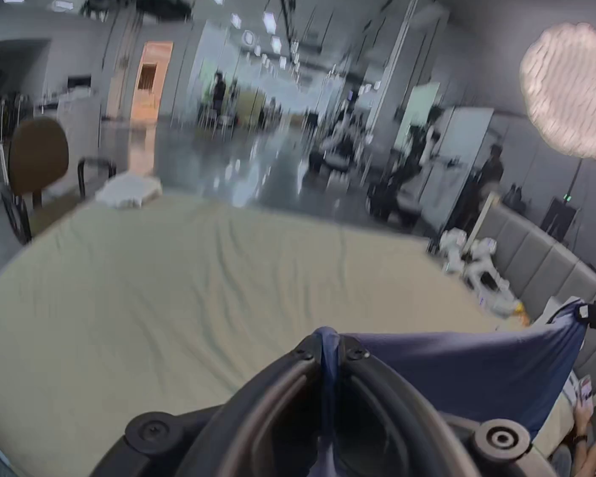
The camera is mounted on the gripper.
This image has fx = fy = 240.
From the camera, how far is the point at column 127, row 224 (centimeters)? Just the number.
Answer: 72.4
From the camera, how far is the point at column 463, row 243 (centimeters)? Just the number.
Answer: 95.6
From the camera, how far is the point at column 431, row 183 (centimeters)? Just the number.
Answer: 324.2
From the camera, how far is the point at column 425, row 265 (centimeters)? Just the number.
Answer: 97.8
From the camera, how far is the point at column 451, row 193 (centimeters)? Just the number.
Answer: 267.6
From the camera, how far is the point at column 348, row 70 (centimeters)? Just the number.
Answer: 583.0
